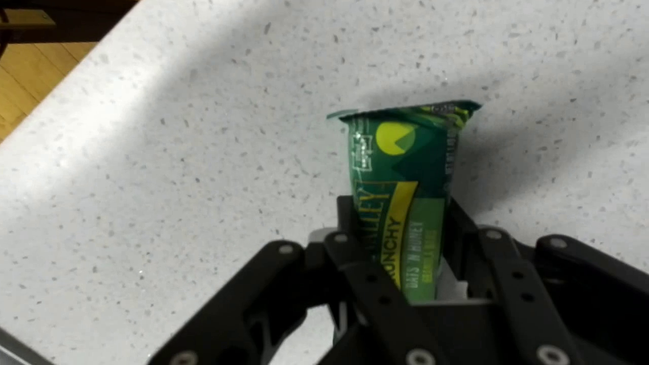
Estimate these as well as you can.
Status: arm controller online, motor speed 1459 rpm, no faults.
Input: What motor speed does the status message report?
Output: The reported motor speed is 1459 rpm.
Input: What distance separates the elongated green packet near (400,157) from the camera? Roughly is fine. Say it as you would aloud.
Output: Fourteen centimetres.
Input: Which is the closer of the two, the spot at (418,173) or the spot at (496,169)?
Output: The spot at (418,173).
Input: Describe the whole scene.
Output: A black gripper is holding a green Crunchy Oats 'n Honey snack wrapper over a pale, speckled surface. A bit of wooden flooring shows in the upper left corner, and soft shadows fall across the surface.
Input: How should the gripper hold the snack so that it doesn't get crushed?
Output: Grip it gently by its sides with light, even pressure, because the crunchy contents can crumble.
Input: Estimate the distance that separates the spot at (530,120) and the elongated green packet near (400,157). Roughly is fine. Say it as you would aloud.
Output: Seven centimetres.
